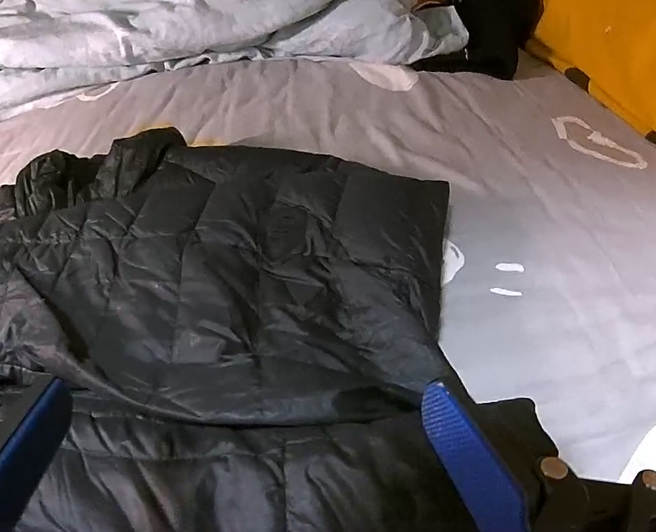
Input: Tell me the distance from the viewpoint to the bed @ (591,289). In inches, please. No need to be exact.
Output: 10
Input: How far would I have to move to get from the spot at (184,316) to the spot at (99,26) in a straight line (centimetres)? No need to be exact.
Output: 55
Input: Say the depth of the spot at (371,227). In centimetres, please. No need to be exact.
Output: 24
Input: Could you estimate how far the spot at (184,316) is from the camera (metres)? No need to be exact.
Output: 0.20
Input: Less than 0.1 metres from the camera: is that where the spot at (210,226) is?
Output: No
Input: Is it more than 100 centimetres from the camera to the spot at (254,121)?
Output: No
